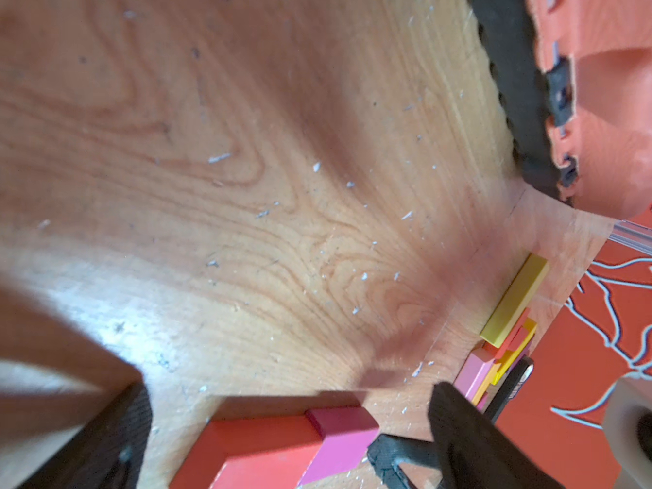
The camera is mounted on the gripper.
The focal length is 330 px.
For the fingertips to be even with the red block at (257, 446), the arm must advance 10 mm.
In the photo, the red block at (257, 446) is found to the left of the gripper.
